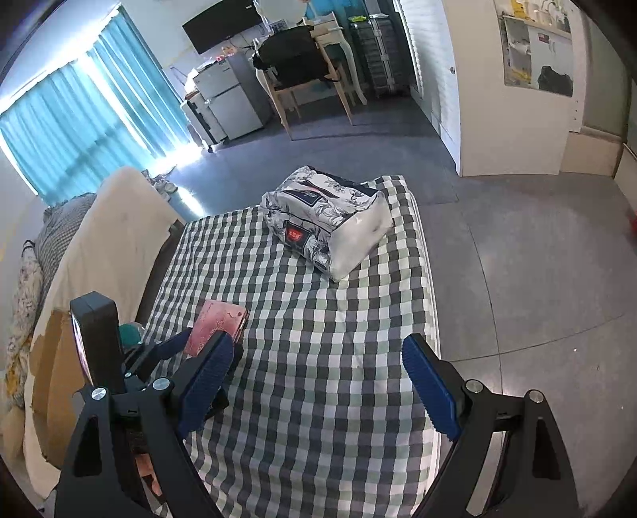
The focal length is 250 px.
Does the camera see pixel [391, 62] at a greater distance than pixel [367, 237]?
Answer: yes
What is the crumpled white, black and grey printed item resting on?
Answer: It is resting on the black-and-white checked cloth.
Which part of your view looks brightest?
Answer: The edges of the blue curtains.
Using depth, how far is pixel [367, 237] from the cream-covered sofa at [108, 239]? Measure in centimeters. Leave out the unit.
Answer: 130.6
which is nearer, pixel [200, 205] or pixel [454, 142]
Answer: pixel [454, 142]
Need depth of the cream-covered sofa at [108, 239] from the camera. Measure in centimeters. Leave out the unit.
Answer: 89.4
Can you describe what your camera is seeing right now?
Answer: I see a room from above, with a black-and-white checked surface between my gripper fingers, a pale-covered seat on the left, blue curtains, and a chair and desk area at the back on a grey floor.
